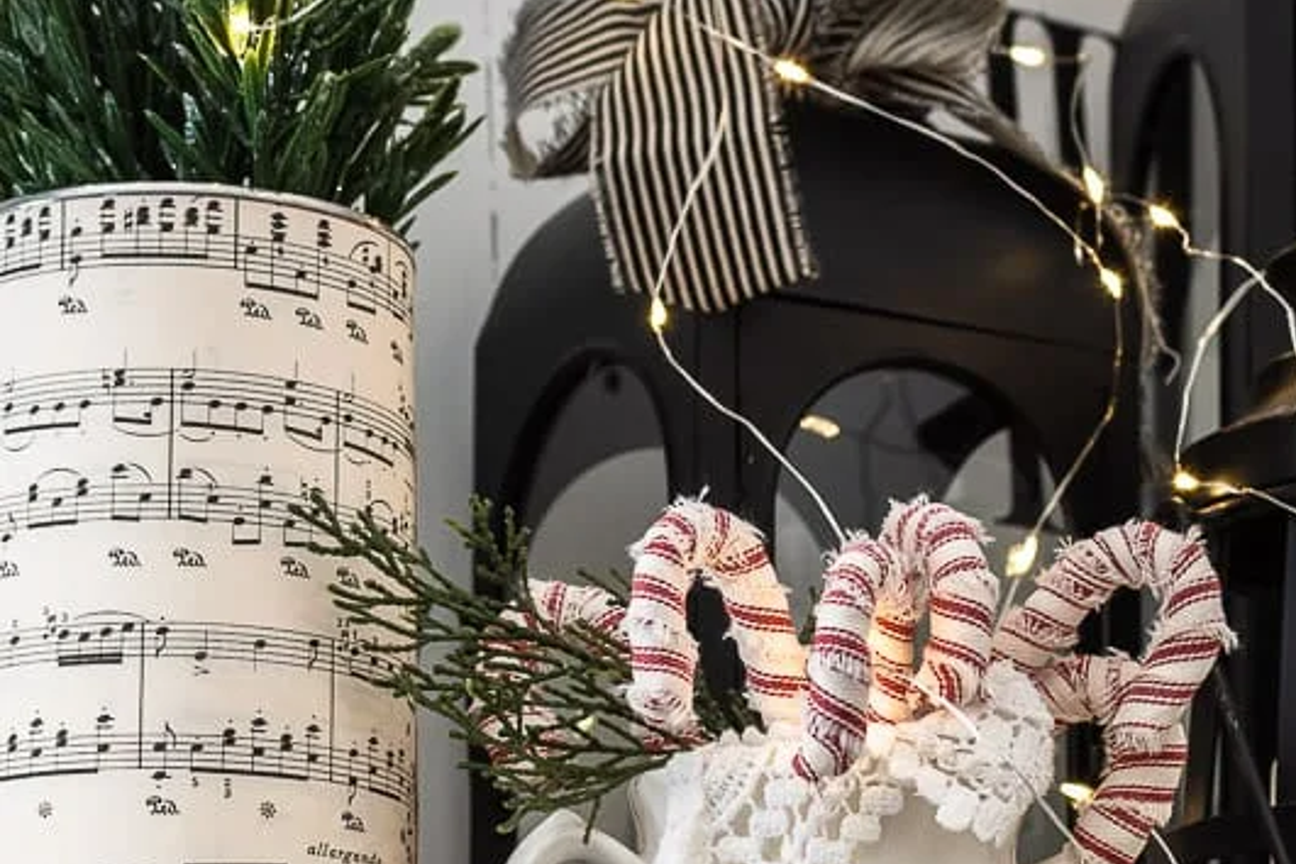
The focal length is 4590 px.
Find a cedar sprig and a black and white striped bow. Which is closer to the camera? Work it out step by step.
Cedar sprig: pixel (494, 660), depth ≈ 93.5 cm
Black and white striped bow: pixel (726, 96), depth ≈ 104.1 cm
Compare the depths: 93.5 < 104.1
Closer: cedar sprig
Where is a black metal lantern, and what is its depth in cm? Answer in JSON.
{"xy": [831, 369], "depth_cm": 106.0}
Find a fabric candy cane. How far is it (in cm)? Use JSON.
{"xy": [1123, 679], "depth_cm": 96.4}
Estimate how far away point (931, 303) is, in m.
1.074
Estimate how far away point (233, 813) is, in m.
0.910
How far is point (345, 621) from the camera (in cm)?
93.3
